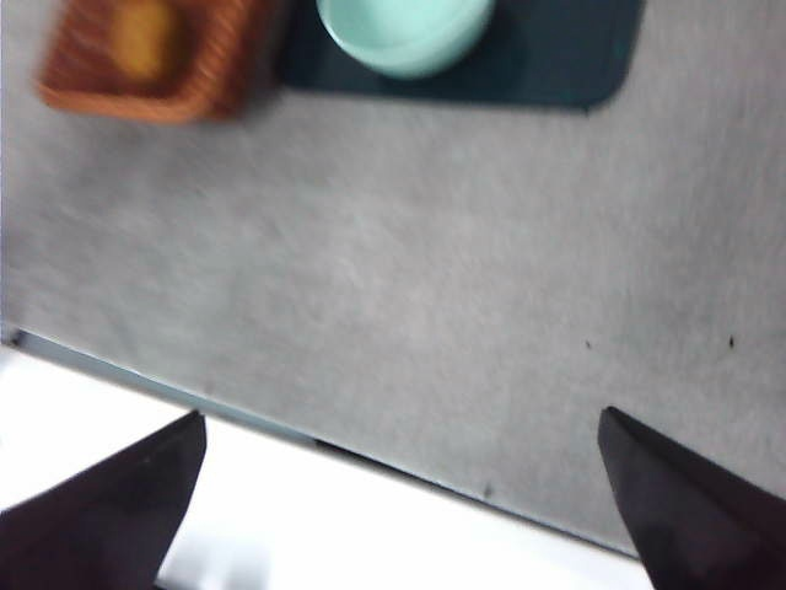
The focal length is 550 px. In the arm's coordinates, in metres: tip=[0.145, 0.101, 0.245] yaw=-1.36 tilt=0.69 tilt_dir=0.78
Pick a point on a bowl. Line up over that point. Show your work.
Bowl: at (405, 30)
Going straight down, the gripper lands at: (556, 413)
Gap right in the image ≈ -0.095 m
Gap up in the image ≈ 0.272 m
Image right, in the arm's axes = (cos(yaw), sin(yaw)) = (cos(-1.36), sin(-1.36)) = (0.209, -0.978)
Image up, in the arm's axes = (-sin(yaw), cos(yaw)) = (0.978, 0.209)
Move = gap right · image right + gap up · image up = -0.095 · (0.209, -0.978) + 0.272 · (0.978, 0.209) = (0.246, 0.150) m
New position = tip + move = (0.145, 0.101) + (0.246, 0.150) = (0.391, 0.251) m
Distance to move = √(0.246² + 0.150²) = 0.288 m
Lined up before moving (within 0.02 m)? 0.288 ≥ 0.02, so no
